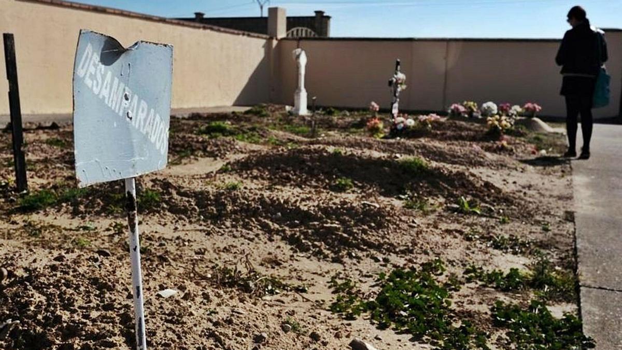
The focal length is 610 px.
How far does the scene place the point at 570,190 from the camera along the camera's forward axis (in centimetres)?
716

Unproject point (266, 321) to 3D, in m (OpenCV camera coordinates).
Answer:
(-0.22, 0.72, 3.00)

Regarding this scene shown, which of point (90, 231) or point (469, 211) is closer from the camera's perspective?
point (90, 231)

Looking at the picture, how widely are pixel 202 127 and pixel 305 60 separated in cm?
638

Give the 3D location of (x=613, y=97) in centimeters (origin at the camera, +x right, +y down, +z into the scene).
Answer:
(1004, -258, 2023)

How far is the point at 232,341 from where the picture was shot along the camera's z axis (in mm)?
2717

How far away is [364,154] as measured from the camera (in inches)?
288

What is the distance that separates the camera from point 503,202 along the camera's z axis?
6.41 meters

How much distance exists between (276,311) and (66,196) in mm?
3117

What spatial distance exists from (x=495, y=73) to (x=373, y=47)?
4386mm

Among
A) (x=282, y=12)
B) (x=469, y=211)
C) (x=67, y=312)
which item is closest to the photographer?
(x=67, y=312)

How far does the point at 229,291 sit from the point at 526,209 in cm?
376

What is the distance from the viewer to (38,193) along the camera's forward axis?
5.78 m

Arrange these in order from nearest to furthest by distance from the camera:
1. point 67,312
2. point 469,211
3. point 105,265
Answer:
point 67,312 < point 105,265 < point 469,211

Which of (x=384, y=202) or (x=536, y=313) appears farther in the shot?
(x=384, y=202)

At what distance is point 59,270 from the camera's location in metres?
3.11

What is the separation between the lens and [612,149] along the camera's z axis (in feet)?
35.1

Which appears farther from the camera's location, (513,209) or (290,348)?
(513,209)

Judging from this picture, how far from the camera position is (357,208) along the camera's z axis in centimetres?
518

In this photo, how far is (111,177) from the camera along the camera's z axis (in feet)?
7.27

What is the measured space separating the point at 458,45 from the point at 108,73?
2043 cm

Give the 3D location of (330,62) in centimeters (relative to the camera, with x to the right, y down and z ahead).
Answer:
(74, -416, 2258)

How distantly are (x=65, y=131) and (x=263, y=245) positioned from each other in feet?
23.9
